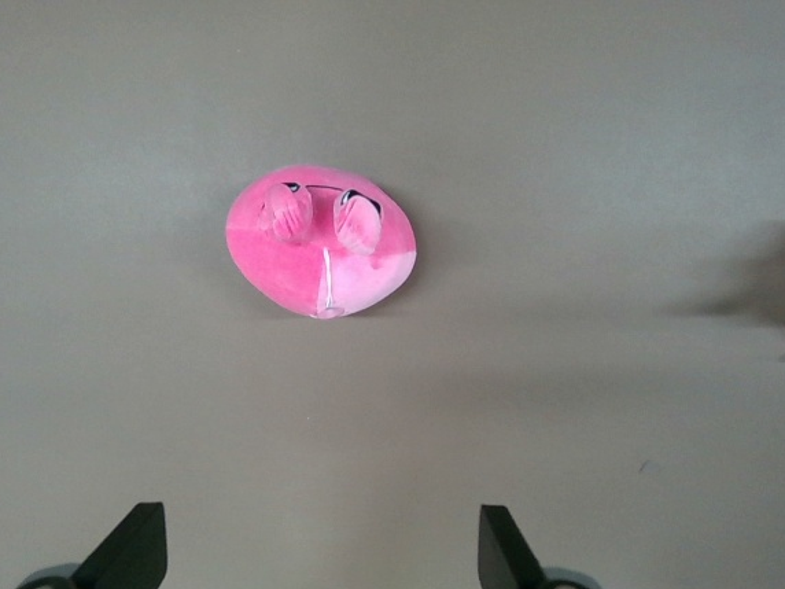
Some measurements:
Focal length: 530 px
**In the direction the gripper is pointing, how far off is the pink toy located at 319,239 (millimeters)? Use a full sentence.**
The approach-axis offset between the TCP and the pink toy located at 319,239 is 311 mm.

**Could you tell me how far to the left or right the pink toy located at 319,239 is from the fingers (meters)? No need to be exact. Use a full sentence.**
Seen from the wrist camera, the pink toy located at 319,239 is offset from the fingertips by 0.02 m left.

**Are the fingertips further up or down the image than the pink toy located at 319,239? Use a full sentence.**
In the image, the fingertips appear further down.

